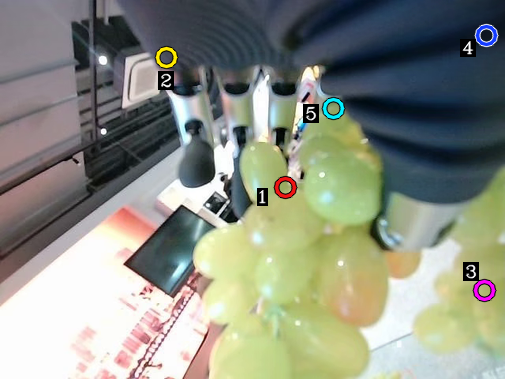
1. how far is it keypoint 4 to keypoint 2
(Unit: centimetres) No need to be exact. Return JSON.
{"answer_cm": 8}
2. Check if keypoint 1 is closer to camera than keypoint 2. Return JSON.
{"answer": false}
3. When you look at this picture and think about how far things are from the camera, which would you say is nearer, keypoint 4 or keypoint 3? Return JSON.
{"answer": "keypoint 4"}
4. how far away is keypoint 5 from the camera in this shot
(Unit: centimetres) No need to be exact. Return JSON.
{"answer_cm": 11}
